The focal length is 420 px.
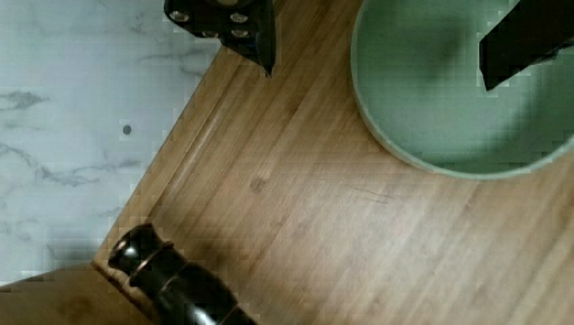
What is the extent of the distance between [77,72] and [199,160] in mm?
112

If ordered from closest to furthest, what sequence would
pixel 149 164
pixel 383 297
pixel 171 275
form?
pixel 171 275, pixel 383 297, pixel 149 164

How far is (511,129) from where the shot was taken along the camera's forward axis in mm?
229

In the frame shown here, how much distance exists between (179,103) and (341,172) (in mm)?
118

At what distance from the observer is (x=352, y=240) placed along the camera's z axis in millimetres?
244

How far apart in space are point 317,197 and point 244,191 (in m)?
0.044

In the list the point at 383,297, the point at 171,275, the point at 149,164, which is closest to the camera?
the point at 171,275

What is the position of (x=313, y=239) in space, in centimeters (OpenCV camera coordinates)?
(1.2, 4.8, 24.7)

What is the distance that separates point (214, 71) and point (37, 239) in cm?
16.8

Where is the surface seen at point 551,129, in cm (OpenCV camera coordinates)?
(12.3, -1.4, 20.0)

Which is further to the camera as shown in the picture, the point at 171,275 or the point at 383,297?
the point at 383,297

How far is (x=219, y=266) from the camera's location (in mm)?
252

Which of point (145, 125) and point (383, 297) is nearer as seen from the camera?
point (383, 297)

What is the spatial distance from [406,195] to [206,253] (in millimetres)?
124

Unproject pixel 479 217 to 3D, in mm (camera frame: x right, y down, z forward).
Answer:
(105, 33, 236)

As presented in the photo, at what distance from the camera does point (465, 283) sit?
23.5cm

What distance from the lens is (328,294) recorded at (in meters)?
0.244

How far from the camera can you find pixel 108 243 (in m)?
0.261

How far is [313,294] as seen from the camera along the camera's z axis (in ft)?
0.804

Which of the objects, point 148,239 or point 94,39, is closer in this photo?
point 148,239

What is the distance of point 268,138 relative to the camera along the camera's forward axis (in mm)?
253

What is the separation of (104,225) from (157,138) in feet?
0.222

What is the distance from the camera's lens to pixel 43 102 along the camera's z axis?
28.9 centimetres
